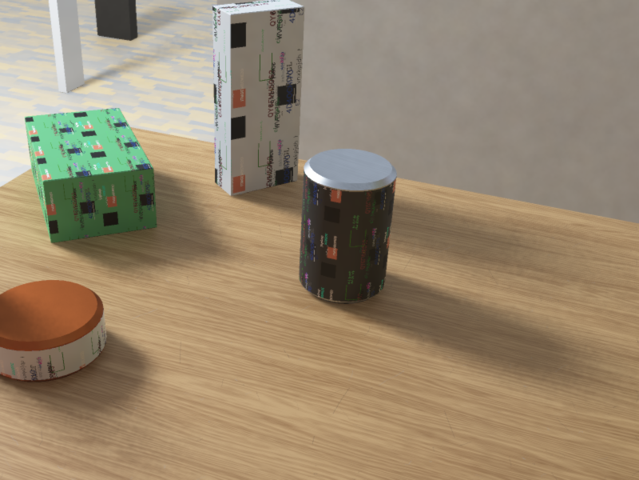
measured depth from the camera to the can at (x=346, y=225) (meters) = 0.62
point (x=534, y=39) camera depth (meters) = 1.09
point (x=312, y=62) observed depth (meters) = 1.22
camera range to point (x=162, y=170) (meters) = 0.87
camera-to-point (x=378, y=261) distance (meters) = 0.65
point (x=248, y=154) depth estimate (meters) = 0.81
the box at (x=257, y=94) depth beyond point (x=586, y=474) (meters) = 0.28
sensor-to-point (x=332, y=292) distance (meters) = 0.65
